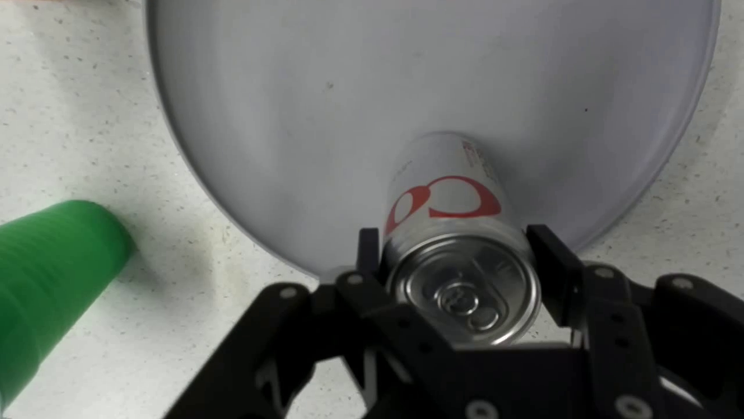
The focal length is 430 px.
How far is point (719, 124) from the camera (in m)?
0.21
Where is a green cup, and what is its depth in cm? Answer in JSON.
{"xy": [65, 245], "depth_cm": 23.0}
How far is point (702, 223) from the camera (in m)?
0.23
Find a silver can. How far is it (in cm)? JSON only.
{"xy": [455, 252], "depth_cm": 13.4}
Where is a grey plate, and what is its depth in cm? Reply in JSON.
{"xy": [303, 83], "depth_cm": 22.0}
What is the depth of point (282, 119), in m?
0.23
